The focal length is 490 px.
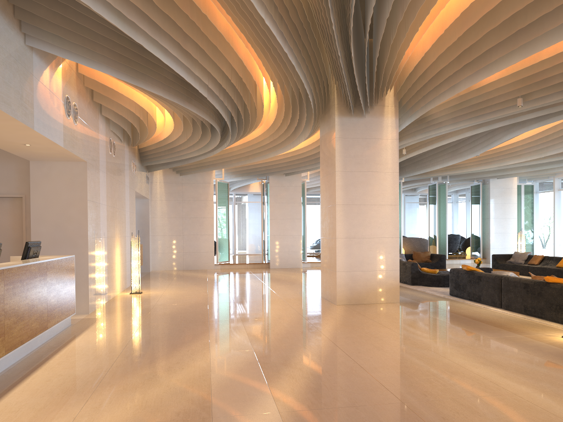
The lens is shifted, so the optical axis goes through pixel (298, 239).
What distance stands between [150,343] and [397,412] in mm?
3539

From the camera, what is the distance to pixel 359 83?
755cm

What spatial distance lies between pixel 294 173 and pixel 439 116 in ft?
27.3

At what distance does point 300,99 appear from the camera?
10.8 m

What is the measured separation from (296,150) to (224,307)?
25.6 feet

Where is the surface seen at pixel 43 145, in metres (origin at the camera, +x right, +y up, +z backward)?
(-3.52, 1.29, -6.72)

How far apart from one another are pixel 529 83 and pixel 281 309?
5615mm

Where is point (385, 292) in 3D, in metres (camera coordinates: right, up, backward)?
(1.65, -1.02, -9.29)

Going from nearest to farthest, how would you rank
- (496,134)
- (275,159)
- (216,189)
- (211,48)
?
(211,48) → (496,134) → (275,159) → (216,189)

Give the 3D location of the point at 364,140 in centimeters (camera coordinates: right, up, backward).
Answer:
(124, 186, -918)

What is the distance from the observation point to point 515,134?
11.0 meters

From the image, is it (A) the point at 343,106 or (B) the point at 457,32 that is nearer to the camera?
(B) the point at 457,32

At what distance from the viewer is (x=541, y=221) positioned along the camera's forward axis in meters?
21.1

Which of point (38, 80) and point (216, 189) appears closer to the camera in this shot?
point (38, 80)

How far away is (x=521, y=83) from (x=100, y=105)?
7655 millimetres

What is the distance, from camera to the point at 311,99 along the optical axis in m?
7.97

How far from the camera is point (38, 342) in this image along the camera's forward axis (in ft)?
19.5

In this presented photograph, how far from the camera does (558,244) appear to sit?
20.0m

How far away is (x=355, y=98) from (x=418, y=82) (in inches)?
51.8

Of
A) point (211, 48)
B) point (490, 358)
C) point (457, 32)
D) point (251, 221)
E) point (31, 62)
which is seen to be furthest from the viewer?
point (251, 221)

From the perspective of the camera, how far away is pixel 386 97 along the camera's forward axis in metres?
9.25

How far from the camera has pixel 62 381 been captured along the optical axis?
14.9 feet

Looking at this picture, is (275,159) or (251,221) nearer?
(275,159)
